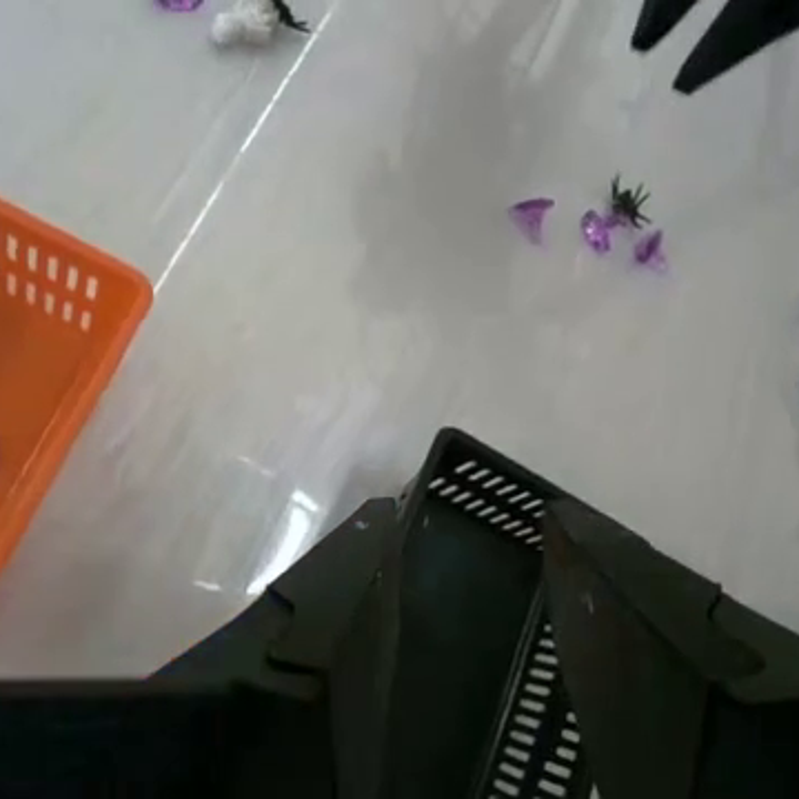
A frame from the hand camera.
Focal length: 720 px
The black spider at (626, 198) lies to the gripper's right.
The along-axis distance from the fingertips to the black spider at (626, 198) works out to 0.34 metres.
